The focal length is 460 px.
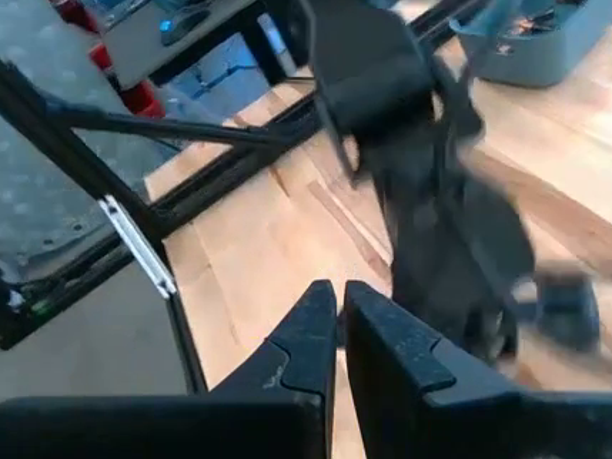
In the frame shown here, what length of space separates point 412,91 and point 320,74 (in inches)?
2.27

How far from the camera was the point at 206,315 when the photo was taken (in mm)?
547

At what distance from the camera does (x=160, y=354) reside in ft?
1.765

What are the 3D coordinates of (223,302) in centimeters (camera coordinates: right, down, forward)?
(-9.8, 8.7, 54.8)

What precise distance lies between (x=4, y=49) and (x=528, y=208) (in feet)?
6.863

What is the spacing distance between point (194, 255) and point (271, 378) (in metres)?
0.579

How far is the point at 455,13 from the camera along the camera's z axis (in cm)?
69.4

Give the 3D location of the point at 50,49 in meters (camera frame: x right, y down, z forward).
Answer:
(-1.059, -0.748, 1.873)

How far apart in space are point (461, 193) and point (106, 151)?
2.264 meters

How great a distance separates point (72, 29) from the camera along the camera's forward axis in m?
1.865

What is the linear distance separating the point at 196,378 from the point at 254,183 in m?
0.288

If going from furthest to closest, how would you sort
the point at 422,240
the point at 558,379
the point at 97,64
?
1. the point at 97,64
2. the point at 558,379
3. the point at 422,240

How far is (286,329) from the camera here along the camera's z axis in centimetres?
7.8

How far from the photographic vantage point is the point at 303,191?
2.001ft

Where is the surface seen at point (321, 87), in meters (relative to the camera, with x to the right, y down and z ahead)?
(0.010, -0.088, 0.285)

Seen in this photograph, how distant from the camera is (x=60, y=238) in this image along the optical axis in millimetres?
2359

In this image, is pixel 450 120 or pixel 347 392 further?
pixel 347 392

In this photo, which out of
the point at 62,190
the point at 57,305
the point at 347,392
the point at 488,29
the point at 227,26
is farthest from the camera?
the point at 62,190

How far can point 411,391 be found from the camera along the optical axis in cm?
6.2

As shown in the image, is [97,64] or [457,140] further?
[97,64]

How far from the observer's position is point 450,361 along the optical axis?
0.067 meters

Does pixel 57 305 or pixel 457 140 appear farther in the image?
pixel 57 305

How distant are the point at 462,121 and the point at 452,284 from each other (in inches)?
4.20
